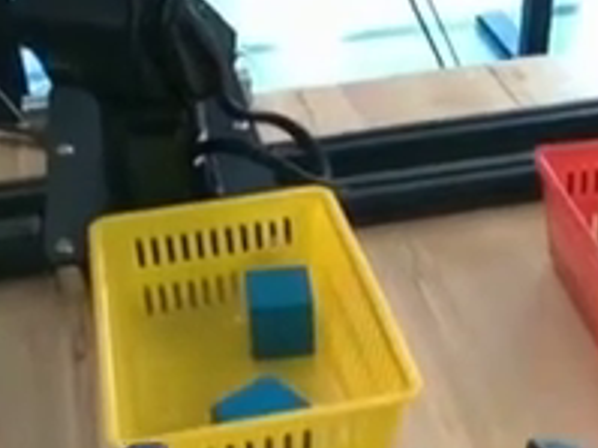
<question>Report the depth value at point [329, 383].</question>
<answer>~43.4 cm</answer>
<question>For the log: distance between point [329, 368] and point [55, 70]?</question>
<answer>~19.6 cm</answer>
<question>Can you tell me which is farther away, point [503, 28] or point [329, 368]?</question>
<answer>Point [503, 28]</answer>
